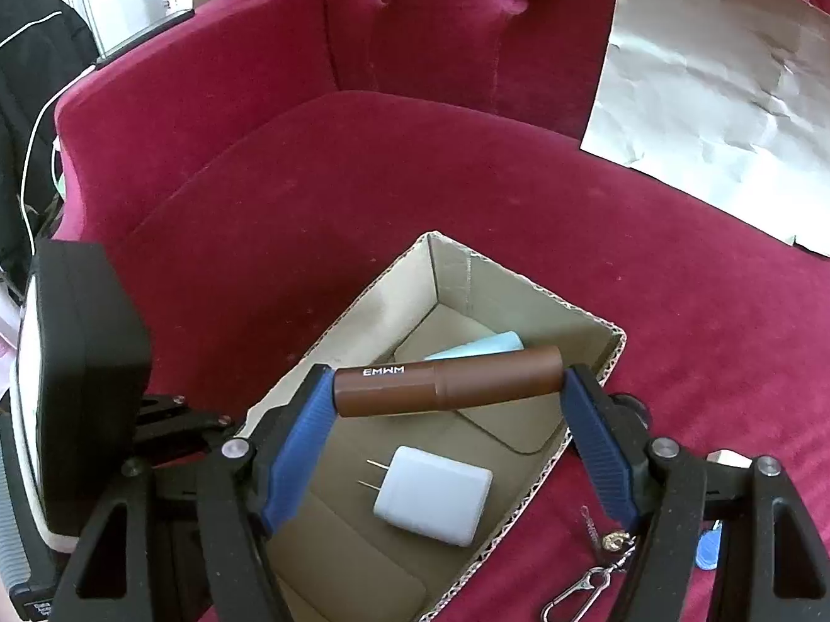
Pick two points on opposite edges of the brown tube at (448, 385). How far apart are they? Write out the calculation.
Physical size ~ 1.6 cm
Edge pixels: (446, 359), (451, 409)
Size in the image = sqrt((451 - 446)**2 + (409 - 359)**2) = 50 px
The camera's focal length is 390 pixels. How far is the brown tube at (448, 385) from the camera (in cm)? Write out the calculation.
Depth = focal length * physical size / size in the image = 390 * 1.6 / 50 = 12.5 cm
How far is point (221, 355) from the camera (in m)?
0.244
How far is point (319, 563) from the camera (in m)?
0.158
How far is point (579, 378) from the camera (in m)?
0.104
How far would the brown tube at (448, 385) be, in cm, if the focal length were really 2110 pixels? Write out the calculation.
Depth = focal length * physical size / size in the image = 2110 * 1.6 / 50 = 67.5 cm
